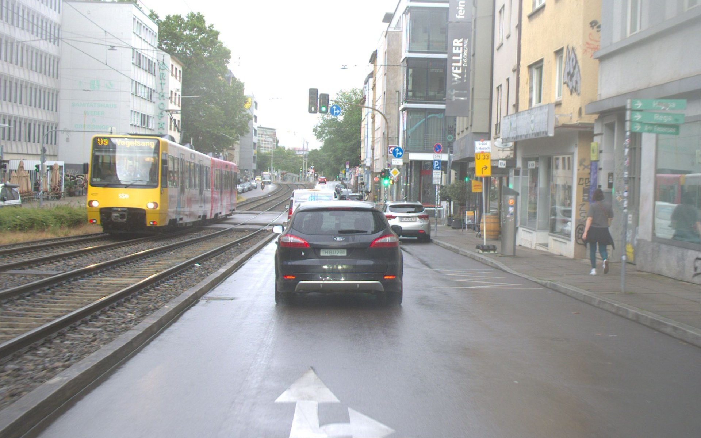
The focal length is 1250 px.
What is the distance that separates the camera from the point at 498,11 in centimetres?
5114

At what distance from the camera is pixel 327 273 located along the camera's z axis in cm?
1637

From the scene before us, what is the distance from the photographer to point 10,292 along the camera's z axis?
18.9 metres

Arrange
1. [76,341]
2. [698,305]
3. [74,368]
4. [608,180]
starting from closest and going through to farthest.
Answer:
[74,368] → [76,341] → [698,305] → [608,180]

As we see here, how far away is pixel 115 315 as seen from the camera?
1597 cm

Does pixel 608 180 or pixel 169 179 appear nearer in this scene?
pixel 608 180

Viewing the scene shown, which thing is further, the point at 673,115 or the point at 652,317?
the point at 673,115

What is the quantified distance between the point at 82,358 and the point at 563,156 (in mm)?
23917

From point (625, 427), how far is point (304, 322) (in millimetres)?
7396

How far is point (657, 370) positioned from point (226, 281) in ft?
36.4

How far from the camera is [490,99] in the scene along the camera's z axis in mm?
51312

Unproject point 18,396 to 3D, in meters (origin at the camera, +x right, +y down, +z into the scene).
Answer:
(-2.36, 1.30, 8.97)

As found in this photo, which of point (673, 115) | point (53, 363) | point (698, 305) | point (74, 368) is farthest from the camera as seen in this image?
point (673, 115)

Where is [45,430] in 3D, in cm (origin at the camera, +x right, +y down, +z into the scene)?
(-199, 141, 823)

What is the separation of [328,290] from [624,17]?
13558mm

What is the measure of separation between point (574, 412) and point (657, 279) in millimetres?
13321

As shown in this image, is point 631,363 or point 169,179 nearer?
point 631,363

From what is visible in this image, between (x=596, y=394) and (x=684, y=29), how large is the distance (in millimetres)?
13361

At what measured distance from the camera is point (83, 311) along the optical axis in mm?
17245

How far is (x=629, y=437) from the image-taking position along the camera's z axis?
27.3 ft

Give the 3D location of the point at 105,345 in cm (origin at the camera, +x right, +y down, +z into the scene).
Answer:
(-245, 131, 1262)

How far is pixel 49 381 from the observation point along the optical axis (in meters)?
10.0

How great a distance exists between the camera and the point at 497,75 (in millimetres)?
51196
